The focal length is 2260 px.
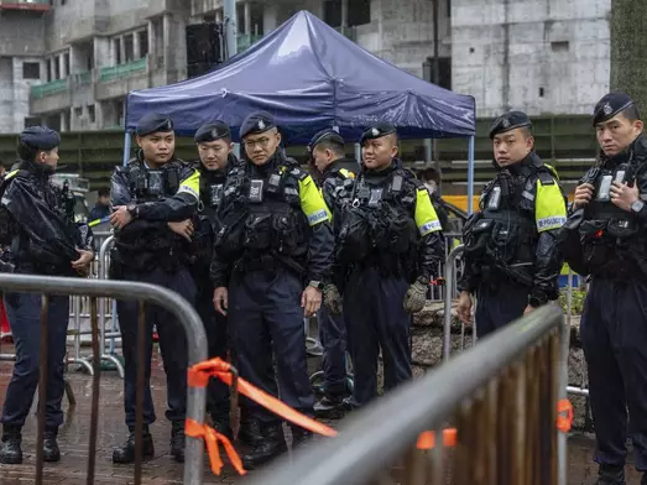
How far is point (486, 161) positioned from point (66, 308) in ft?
178

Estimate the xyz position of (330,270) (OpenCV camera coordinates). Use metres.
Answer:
(0.04, 0.17, 13.60)

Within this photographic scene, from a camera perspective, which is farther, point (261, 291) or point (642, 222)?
point (261, 291)

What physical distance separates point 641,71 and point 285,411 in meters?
11.5

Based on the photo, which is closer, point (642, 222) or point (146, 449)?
point (642, 222)

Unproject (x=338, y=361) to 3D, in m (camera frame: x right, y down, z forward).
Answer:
(0.12, 0.94, 17.81)

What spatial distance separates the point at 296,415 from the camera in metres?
7.08

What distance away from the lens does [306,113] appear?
69.5ft

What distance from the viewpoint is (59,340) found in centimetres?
1300

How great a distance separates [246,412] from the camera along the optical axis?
14.6 meters

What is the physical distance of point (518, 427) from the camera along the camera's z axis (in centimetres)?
538

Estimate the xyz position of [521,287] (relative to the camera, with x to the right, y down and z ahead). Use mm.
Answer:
(1113, 254, 12695)

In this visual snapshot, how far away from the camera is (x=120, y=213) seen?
12.9m

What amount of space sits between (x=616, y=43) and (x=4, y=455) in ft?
24.1

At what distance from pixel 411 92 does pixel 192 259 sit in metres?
8.51

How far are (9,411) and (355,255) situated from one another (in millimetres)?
2403

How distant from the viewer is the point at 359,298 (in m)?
14.1

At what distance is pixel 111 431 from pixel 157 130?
2.96 meters

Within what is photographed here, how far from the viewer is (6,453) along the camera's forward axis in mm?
12928

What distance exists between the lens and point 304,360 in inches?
524

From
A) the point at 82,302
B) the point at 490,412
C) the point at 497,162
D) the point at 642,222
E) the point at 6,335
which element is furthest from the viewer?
the point at 6,335

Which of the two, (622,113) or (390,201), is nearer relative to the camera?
(622,113)

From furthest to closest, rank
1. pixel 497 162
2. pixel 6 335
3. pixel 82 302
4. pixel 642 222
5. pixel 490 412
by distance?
pixel 6 335 → pixel 82 302 → pixel 497 162 → pixel 642 222 → pixel 490 412
